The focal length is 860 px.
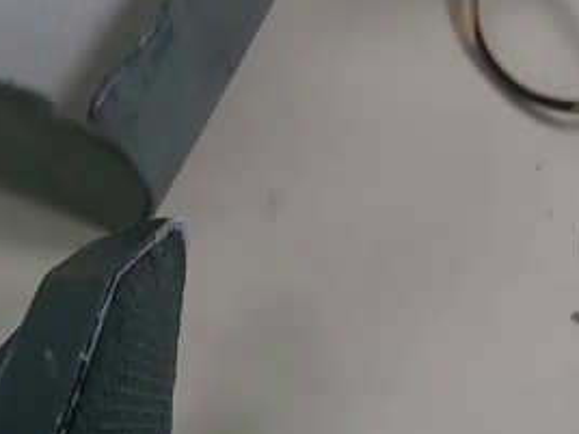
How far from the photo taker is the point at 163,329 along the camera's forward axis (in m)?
0.094

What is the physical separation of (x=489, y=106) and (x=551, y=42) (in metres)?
0.029

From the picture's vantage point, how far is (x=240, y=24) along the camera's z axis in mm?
160

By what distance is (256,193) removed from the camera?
17.8 cm

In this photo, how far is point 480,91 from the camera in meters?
0.206

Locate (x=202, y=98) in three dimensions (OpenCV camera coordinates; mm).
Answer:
(-15, -21, 151)

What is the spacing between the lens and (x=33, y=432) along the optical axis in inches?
2.50

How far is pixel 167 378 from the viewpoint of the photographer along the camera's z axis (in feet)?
0.307

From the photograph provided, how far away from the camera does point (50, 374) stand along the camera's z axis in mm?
68

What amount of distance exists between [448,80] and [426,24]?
1.8cm

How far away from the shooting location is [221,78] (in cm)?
15.7

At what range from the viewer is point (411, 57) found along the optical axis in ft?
0.683

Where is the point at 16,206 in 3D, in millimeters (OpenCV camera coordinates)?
(-53, -2, 166)

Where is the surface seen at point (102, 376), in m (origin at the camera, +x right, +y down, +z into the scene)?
(-0.015, 0.013, 0.071)
